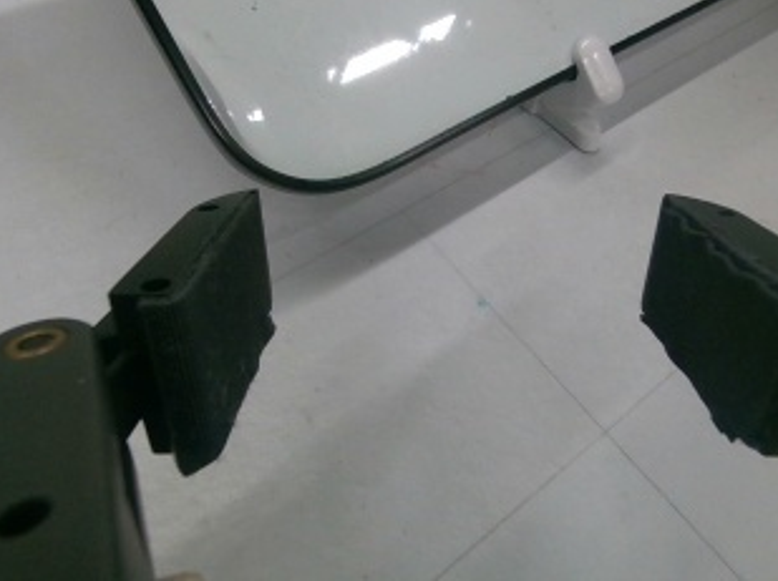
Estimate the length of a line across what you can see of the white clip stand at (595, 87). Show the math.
Actual size ≈ 3.0 cm
Endpoints: (560, 130), (616, 62)
Size in pixels = √((616 - 560)² + (130 - 62)²) = 88 px
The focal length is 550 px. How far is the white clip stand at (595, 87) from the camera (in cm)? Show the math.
Depth = focal length · actual size / size in pixels = 550 · 3.0 / 88 = 18.8 cm
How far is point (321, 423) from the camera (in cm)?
14.2
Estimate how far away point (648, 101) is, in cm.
21.7
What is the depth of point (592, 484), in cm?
13.7
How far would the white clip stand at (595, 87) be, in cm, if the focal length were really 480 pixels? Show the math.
Depth = focal length · actual size / size in pixels = 480 · 3.0 / 88 = 16.4 cm
